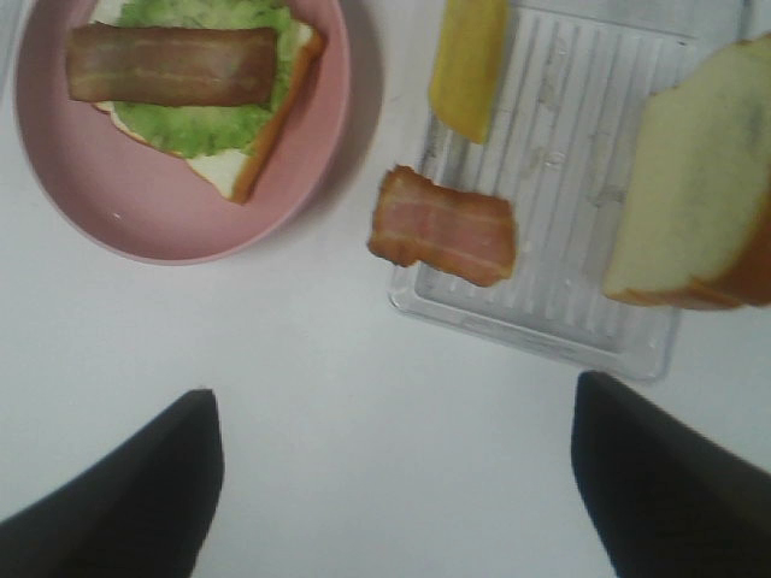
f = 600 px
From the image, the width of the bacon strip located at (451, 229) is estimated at 4.5 cm.
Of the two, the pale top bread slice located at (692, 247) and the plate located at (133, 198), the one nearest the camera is the pale top bread slice.
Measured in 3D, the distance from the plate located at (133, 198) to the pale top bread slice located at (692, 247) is 30.7 cm.
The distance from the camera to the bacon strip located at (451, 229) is 32.1 cm.
